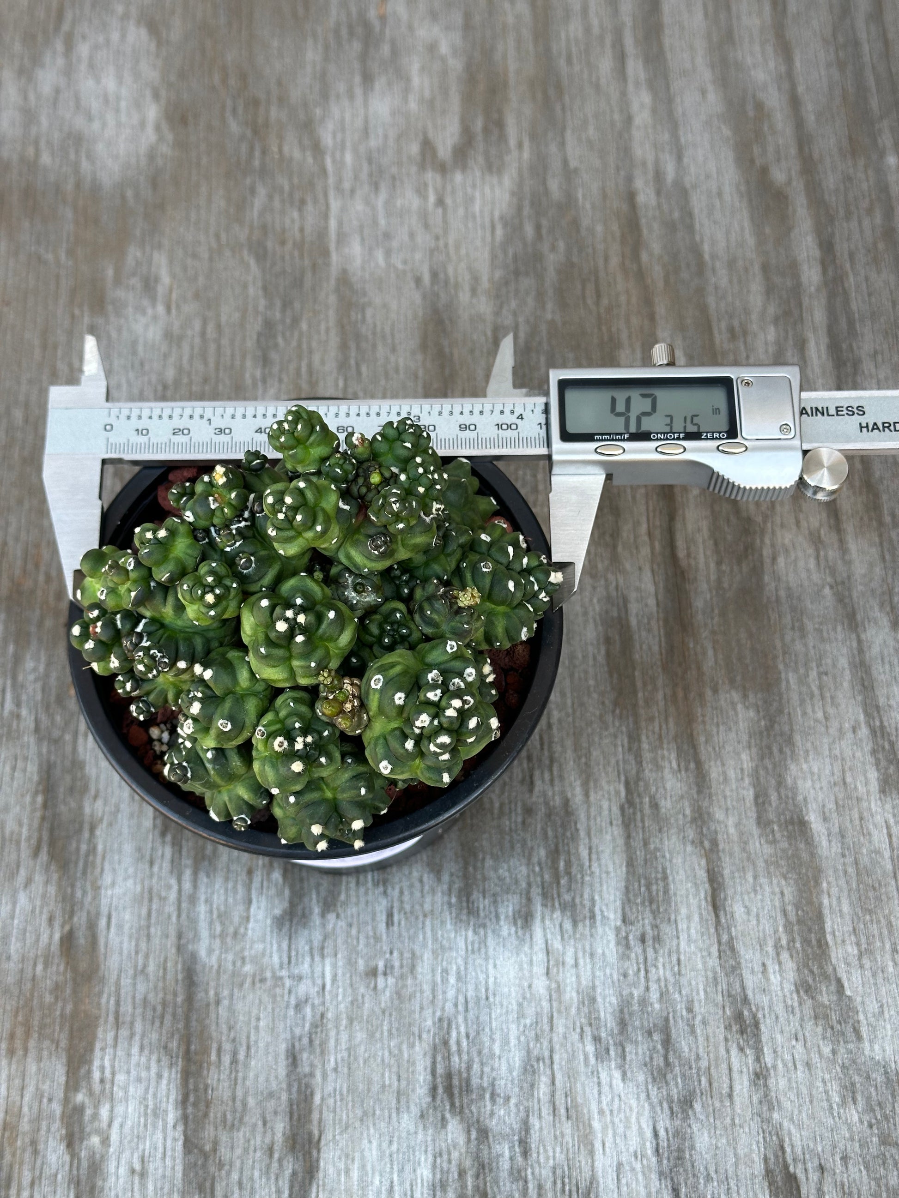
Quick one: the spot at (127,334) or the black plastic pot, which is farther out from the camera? Of the black plastic pot and the spot at (127,334), the one farther from the camera is the spot at (127,334).
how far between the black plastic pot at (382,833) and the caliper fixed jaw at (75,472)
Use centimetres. The actual distance between the black plastic pot at (382,833) and the caliper fixed jaw at (75,472) is close to 12.0 centimetres.
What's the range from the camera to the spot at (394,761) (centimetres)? From where the picture was taken, the spot at (394,761) is about 28.4 centimetres away.
